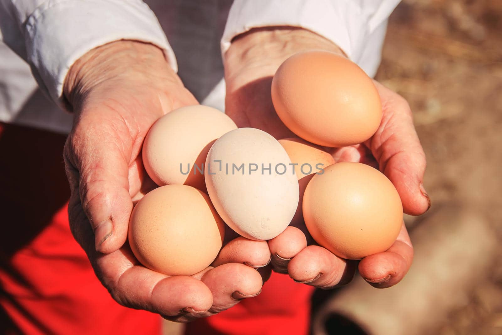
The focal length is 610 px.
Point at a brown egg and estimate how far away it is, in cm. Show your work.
Position in the image: (326, 99)
Opposite edges: (275, 72), (378, 125)
Span in pixels = sqrt((378 - 275)^2 + (125 - 72)^2) = 116 px
Real span: about 5.9 cm
Distance from the camera = focal length * real span / span in pixels = 610 * 5.9 / 116 = 31.0 cm
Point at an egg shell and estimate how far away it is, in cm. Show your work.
Position in the image: (251, 188)
Opposite edges: (231, 131), (272, 237)
Span in pixels = sqrt((272 - 231)^2 + (237 - 131)^2) = 114 px
Real span: about 5.3 cm
Distance from the camera = focal length * real span / span in pixels = 610 * 5.3 / 114 = 28.4 cm
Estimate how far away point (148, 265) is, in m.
0.285
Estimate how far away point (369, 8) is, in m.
0.380
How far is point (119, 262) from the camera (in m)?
0.284
